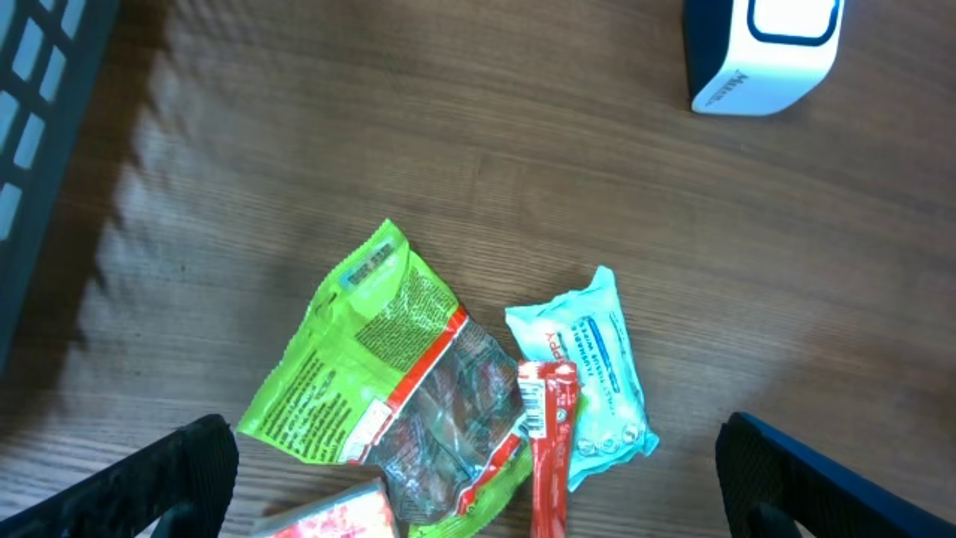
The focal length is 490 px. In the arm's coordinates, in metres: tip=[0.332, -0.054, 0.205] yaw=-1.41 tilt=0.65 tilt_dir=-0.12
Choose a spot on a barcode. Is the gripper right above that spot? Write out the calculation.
Barcode: pixel (532, 386)
Spot straight below the gripper: (411, 382)
Error right in the image: about 0.070 m
Error up in the image: about -0.002 m
Image right, in the arm's axes = (cos(yaw), sin(yaw)) = (cos(-1.41), sin(-1.41)) = (0.160, -0.987)
Image up, in the arm's axes = (-sin(yaw), cos(yaw)) = (0.987, 0.160)
Move = error right * image right + error up * image up = 0.070 * (0.160, -0.987) + (-0.002) * (0.987, 0.160) = (0.009, -0.069) m
New position = tip + move = (0.332, -0.054) + (0.009, -0.069) = (0.341, -0.123) m
Length of the move = sqrt(0.009^2 + (-0.069)^2) = 0.070 m
Lined up (within 0.02 m)? 0.070 >= 0.02, so no
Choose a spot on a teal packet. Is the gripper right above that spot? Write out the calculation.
Teal packet: pixel (569, 329)
Spot straight below the gripper: (411, 382)
Error right in the image: about 0.099 m
Error up in the image: about 0.031 m
Image right, in the arm's axes = (cos(yaw), sin(yaw)) = (cos(-1.41), sin(-1.41)) = (0.160, -0.987)
Image up, in the arm's axes = (-sin(yaw), cos(yaw)) = (0.987, 0.160)
Move = error right * image right + error up * image up = 0.099 * (0.160, -0.987) + 0.031 * (0.987, 0.160) = (0.046, -0.093) m
New position = tip + move = (0.332, -0.054) + (0.046, -0.093) = (0.378, -0.147) m
Length of the move = sqrt(0.046^2 + (-0.093)^2) = 0.104 m
Lined up (within 0.02 m)? 0.104 >= 0.02, so no
